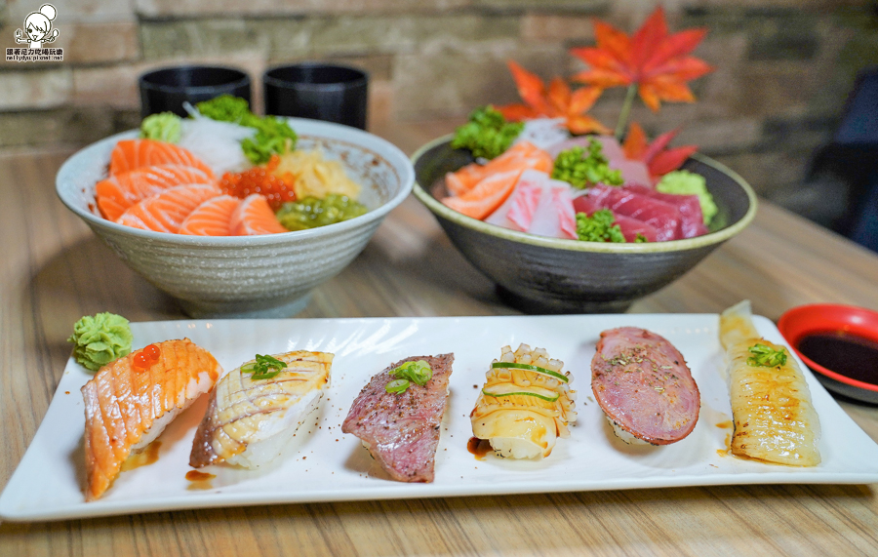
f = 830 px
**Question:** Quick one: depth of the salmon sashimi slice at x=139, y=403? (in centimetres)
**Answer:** 29.4

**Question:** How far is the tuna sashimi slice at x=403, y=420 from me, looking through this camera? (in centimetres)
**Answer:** 30.1

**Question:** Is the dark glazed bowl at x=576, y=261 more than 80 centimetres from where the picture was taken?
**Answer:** No.

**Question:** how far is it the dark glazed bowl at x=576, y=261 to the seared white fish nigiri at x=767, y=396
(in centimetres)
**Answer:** 9.4

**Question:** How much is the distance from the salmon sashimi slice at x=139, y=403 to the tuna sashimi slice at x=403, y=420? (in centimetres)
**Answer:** 9.4

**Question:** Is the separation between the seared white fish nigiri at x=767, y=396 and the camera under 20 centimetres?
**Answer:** No.

